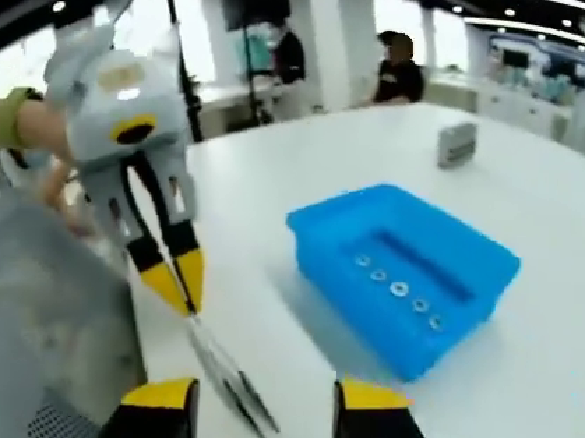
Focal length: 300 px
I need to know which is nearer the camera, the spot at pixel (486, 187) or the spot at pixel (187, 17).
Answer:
The spot at pixel (486, 187).
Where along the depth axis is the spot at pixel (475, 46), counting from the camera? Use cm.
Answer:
Approx. 474.6 cm.
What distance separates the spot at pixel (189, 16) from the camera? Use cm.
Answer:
Approx. 329.4 cm.
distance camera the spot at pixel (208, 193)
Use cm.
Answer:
Approx. 45.4 cm.
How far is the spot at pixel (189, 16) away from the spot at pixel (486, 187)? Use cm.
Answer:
Approx. 440.3 cm.
